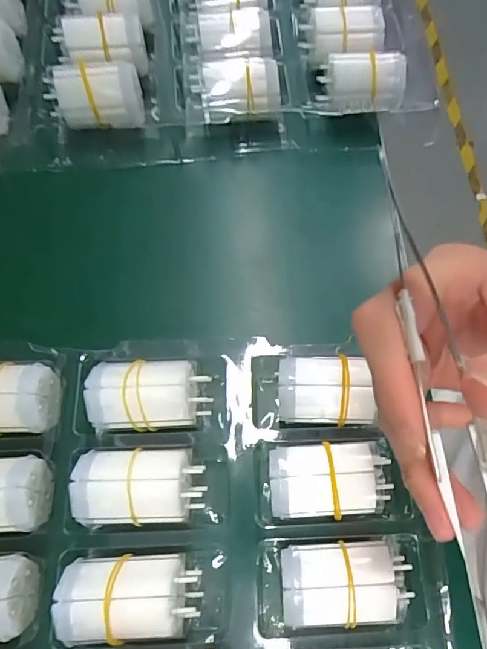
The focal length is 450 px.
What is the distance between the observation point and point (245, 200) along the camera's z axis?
0.40 m

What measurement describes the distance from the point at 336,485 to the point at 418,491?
0.09 m

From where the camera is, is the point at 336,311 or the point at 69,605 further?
the point at 336,311

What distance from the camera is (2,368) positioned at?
10.45 inches

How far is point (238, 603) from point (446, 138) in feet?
4.70

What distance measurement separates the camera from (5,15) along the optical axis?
41.1 cm

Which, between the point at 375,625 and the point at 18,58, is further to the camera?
the point at 18,58

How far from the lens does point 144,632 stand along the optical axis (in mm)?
195

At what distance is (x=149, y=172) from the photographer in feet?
1.27

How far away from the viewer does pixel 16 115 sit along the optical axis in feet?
1.32

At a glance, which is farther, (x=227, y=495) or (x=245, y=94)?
(x=245, y=94)

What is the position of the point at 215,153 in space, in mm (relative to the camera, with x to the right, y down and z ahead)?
(-19, -126, 384)

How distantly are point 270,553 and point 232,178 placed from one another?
11.29 inches

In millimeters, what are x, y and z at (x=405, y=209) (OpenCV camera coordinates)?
(495, -331, 1407)

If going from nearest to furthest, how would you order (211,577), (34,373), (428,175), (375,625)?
(375,625) → (211,577) → (34,373) → (428,175)

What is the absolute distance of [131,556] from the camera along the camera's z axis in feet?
0.73

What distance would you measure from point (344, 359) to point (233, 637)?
16.6 cm

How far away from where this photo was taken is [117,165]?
0.38 meters

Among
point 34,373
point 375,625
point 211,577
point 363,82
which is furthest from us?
point 363,82

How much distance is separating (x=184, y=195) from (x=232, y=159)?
4.9 centimetres

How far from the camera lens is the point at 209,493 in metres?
0.25

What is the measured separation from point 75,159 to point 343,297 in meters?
0.25

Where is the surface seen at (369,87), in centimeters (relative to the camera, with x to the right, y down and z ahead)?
(9.8, -17.4, 37.3)
